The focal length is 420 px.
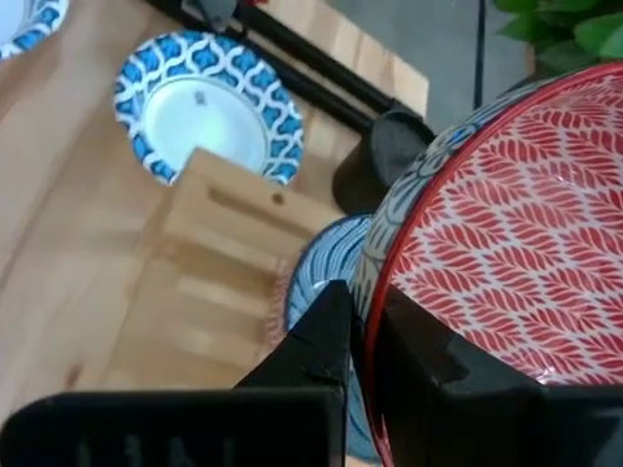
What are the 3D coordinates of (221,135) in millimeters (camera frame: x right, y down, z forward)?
(-94, -103, 448)

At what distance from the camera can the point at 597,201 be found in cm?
12.8

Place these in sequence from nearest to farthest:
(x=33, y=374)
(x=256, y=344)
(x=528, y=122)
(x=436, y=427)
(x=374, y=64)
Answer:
(x=436, y=427) → (x=528, y=122) → (x=256, y=344) → (x=33, y=374) → (x=374, y=64)

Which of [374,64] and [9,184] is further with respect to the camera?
[374,64]

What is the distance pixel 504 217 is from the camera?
0.12 m

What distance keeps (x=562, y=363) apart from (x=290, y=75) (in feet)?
1.48

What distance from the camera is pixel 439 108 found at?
218.1 centimetres

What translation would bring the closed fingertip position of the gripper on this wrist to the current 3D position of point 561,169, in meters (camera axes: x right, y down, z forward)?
(0.060, -0.038, 0.015)

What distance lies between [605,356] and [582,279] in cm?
2.7

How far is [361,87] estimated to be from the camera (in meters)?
0.56

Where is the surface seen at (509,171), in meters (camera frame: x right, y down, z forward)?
(0.058, -0.018, 0.121)

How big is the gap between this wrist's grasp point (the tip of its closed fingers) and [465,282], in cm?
3.6

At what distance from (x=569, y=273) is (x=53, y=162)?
38.1cm

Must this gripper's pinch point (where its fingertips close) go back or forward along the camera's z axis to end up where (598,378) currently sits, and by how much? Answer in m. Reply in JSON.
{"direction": "forward", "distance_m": 0.024}

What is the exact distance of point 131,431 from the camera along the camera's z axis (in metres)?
0.04

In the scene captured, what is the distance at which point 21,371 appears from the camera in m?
0.31

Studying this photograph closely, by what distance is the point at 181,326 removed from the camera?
20.3 centimetres

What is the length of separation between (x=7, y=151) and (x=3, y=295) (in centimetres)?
11.6

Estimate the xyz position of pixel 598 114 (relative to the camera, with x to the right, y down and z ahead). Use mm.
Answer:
(81, -34, 115)

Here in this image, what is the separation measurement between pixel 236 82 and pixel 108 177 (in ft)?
0.56

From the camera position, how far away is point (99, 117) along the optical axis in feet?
1.28

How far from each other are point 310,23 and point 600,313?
0.54 meters

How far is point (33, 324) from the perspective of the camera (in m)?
0.32

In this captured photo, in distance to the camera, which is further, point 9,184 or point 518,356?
point 9,184

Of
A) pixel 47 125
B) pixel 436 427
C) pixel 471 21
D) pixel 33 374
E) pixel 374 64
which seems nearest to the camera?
pixel 436 427

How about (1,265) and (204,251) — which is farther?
(1,265)

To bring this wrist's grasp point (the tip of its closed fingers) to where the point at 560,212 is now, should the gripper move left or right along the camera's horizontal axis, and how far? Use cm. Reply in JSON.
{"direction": "right", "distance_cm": 6.2}
